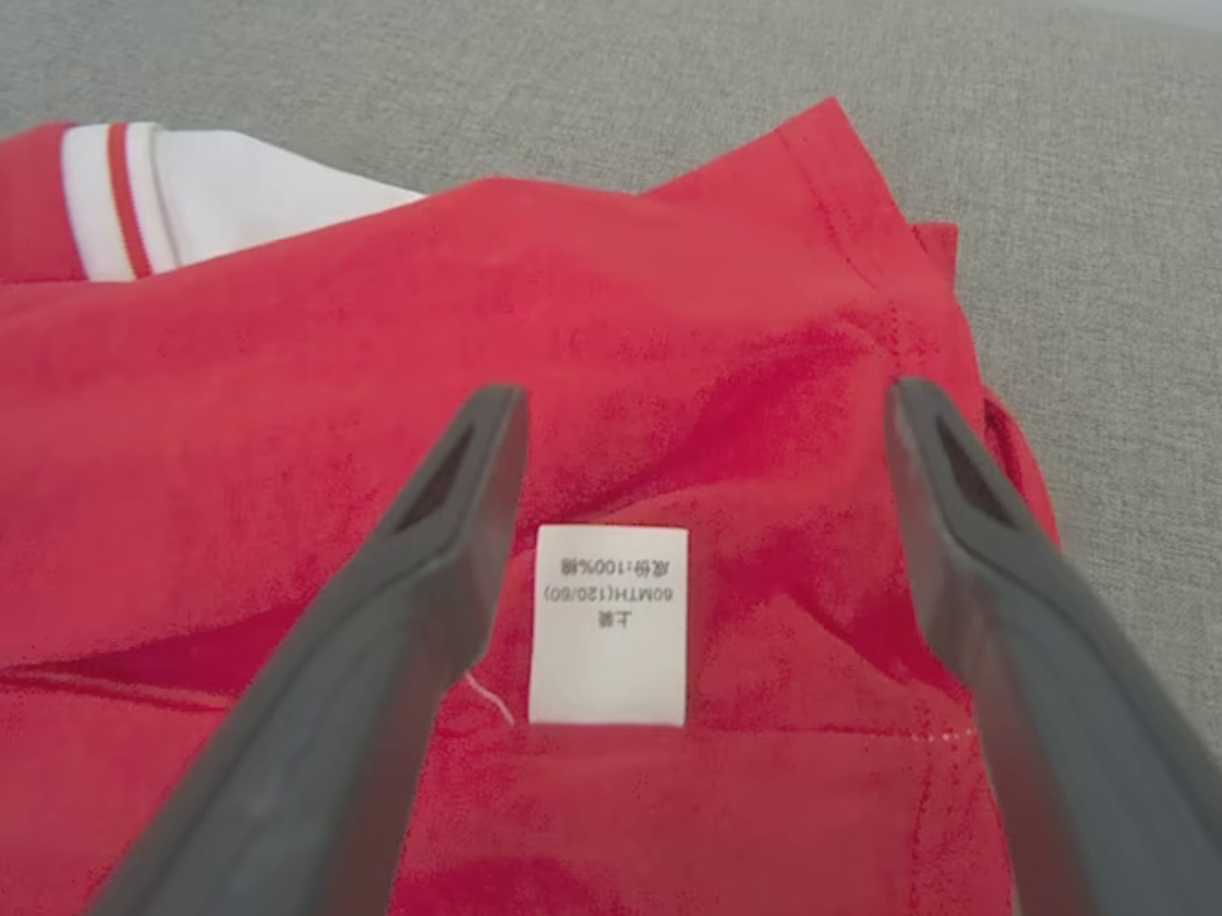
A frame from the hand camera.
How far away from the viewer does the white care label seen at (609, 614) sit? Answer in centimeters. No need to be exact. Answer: 15
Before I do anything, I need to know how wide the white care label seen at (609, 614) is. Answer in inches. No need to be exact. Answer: 1
